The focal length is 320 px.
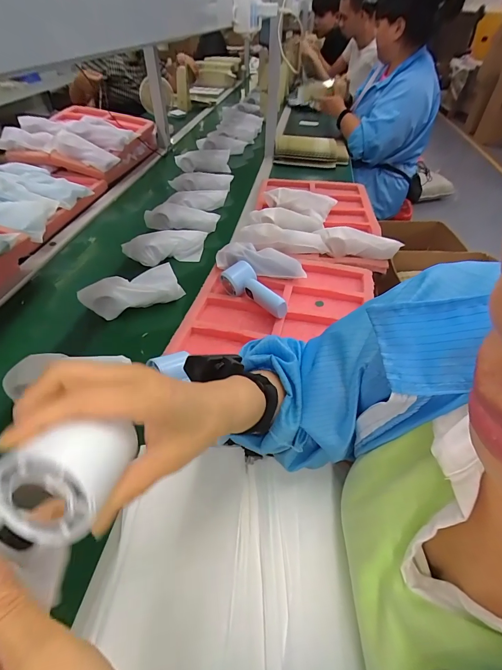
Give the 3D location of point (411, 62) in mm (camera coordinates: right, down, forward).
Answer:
(572, -967, 1151)

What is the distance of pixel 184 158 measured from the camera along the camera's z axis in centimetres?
111.9

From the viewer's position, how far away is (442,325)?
0.217 m

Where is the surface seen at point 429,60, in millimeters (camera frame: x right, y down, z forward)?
(633, -974, 1148)

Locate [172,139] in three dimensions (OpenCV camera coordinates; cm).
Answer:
(-34.5, -86.2, 142.5)

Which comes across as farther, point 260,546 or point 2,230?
point 2,230

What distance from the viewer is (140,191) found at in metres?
1.167

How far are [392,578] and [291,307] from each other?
0.438 metres

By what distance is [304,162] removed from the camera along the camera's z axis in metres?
1.194

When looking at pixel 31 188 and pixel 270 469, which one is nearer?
pixel 270 469

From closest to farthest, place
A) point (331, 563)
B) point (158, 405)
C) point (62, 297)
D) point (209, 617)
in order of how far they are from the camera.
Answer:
point (158, 405), point (209, 617), point (331, 563), point (62, 297)

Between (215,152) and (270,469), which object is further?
(215,152)

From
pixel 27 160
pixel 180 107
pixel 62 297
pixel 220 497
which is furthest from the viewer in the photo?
pixel 180 107

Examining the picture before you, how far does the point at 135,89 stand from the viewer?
172.0cm

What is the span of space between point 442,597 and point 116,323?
0.614 meters

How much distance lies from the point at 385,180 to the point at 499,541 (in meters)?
1.476

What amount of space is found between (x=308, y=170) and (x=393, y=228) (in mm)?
440

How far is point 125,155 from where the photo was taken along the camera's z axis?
110.0cm

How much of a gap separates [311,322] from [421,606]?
43.1cm

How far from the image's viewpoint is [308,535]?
362 millimetres

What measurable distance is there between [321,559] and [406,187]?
4.977 feet

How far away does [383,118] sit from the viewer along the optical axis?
117.5 cm

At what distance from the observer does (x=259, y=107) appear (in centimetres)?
162.5
